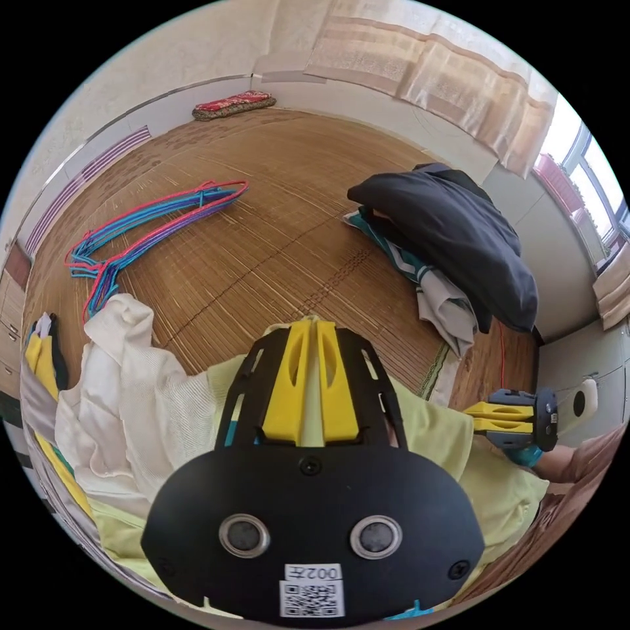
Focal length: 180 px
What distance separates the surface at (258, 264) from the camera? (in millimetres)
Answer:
around 285 mm
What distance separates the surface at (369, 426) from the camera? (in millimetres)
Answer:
around 62 mm
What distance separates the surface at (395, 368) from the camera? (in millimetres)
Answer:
around 243 mm
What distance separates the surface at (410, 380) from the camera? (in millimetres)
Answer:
around 237 mm
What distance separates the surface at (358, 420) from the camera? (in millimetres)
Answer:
around 64 mm
